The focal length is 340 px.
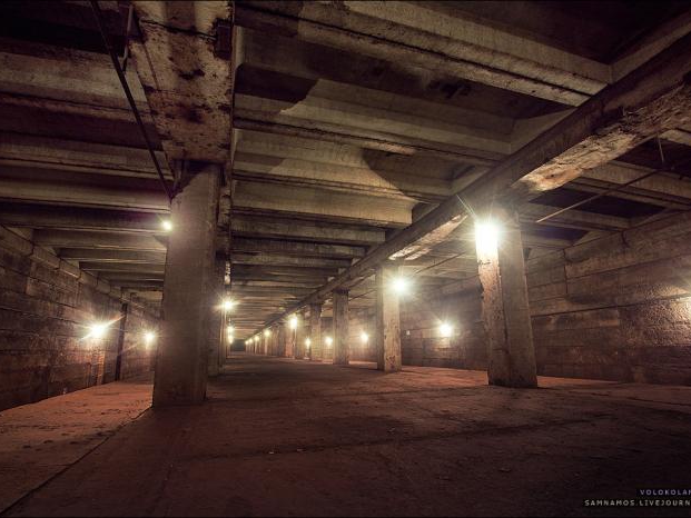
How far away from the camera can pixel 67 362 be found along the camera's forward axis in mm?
9711

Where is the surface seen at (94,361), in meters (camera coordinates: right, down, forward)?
(-8.54, 3.50, 11.61)

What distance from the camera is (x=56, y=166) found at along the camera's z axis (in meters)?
5.23

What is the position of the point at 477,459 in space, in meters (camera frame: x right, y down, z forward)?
(0.87, 1.32, 2.22)

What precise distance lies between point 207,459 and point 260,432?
30.6 inches

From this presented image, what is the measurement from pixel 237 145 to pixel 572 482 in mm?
6088

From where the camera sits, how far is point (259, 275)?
14.3m

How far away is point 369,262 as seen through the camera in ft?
38.3

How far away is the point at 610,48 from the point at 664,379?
7579 millimetres

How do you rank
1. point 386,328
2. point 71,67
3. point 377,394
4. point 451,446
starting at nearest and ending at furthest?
point 451,446, point 71,67, point 377,394, point 386,328

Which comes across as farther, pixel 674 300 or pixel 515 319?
pixel 674 300

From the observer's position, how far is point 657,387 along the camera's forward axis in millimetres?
6913

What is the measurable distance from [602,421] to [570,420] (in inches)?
11.5

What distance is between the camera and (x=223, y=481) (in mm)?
1850

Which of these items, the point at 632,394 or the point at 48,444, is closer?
the point at 48,444

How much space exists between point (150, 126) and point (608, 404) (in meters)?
7.28

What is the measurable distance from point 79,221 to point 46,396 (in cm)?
495

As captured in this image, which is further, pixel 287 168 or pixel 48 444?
pixel 287 168

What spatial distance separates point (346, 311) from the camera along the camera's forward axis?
15.1 m

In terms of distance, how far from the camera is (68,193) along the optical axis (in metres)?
6.17

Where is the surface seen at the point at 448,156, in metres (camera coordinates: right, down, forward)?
(1.77, -1.75, 5.77)

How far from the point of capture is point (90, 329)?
36.8 ft

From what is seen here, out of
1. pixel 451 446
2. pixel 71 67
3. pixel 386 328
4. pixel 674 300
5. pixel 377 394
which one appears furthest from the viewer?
pixel 386 328
